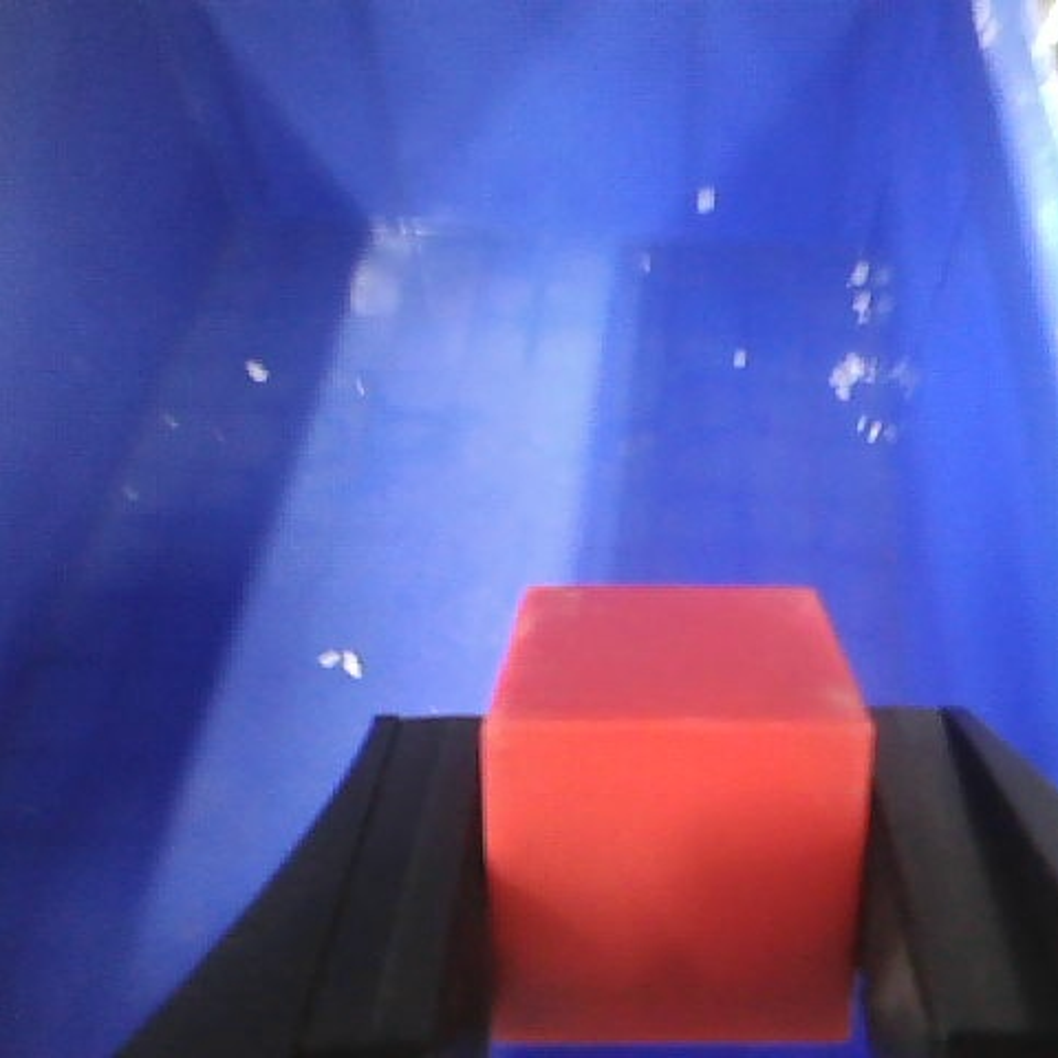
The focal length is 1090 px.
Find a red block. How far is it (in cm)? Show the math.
Position in the image: (679, 732)
Endpoints: (486, 815), (865, 815)
Size in pixels = 865 - 486 = 379 px
Actual size ≈ 3.3 cm
Distance from the camera = focal length × actual size / size in pixels = 1090 × 3.3 / 379 = 9.5 cm
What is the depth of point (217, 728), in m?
0.37
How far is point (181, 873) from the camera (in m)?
0.34
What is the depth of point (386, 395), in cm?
45.7
